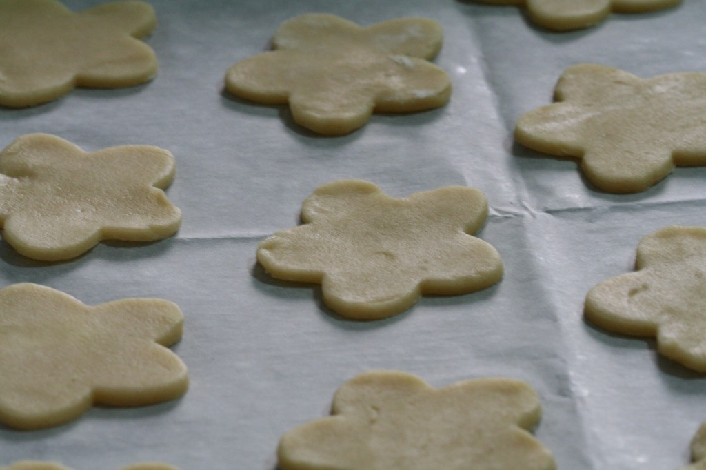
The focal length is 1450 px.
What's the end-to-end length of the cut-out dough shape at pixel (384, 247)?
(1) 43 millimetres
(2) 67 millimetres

2

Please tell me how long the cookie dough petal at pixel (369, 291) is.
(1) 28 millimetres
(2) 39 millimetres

1

